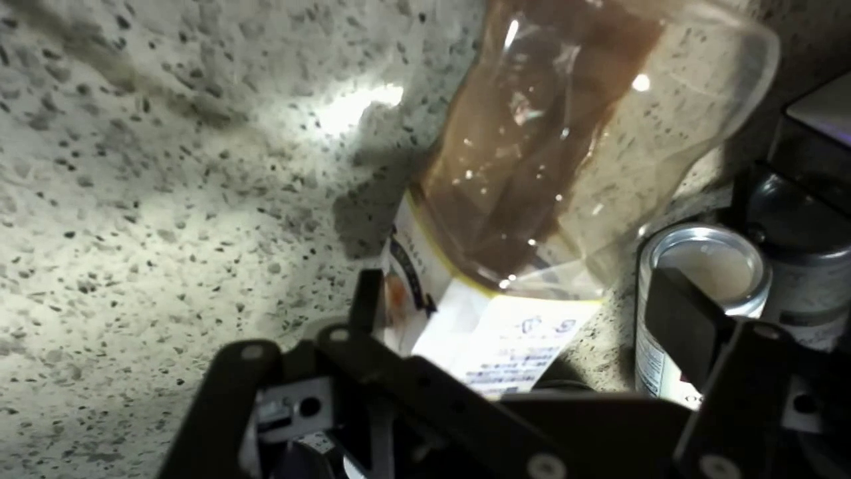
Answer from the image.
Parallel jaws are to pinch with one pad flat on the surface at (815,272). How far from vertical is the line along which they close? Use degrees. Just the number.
35
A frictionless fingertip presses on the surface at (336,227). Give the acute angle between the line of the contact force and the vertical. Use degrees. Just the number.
0
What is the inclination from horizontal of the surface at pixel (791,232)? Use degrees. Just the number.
62
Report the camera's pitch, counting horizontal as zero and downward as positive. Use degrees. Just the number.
45
